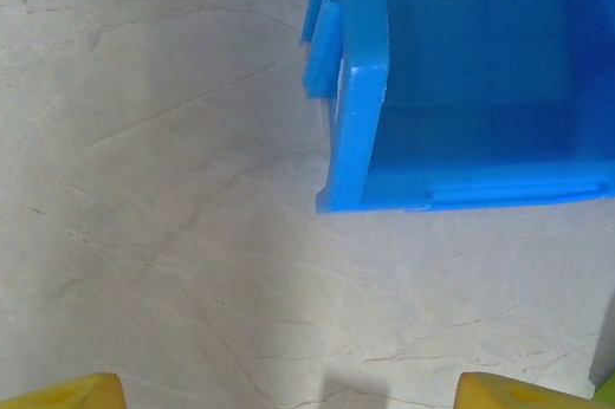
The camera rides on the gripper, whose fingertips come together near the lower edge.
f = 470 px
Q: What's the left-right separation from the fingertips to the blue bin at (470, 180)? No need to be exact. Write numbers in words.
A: Right three inches.
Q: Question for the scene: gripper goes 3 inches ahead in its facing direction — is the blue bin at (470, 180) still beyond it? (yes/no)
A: Yes.
